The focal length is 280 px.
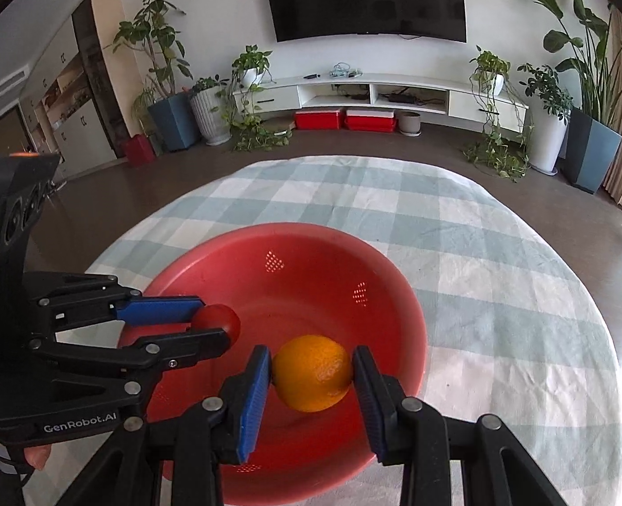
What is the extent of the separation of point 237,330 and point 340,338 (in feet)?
0.254

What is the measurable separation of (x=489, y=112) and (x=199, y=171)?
1.978 meters

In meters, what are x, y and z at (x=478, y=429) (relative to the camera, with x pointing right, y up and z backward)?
(0.052, -0.052, -0.059)

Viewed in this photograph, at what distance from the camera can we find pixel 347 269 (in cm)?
19.8

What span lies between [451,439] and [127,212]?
2.087 meters

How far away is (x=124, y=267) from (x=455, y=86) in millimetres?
1908

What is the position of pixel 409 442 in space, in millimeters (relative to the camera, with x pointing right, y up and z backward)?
(29, -54, -61)

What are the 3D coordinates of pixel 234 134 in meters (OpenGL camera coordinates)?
(-0.651, 1.039, -2.140)

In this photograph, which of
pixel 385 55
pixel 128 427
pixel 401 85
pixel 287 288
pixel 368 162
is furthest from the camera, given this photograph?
pixel 385 55

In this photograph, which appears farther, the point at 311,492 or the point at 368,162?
the point at 368,162

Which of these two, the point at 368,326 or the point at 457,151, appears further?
the point at 457,151

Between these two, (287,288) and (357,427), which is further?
(287,288)

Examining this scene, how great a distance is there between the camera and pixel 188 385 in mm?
168

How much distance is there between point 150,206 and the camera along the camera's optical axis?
1.583 metres

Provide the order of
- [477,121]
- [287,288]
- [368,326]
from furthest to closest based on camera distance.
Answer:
[477,121] > [287,288] > [368,326]

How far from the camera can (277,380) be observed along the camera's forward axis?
109 mm

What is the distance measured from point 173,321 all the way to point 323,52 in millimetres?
2204

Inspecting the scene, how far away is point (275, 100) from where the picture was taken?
175.9cm

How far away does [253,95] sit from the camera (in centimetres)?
174.7

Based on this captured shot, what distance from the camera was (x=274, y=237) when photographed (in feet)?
0.717

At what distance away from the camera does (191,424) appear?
0.063 metres

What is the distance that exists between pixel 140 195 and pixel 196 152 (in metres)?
0.644

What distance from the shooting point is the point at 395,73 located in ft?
5.424
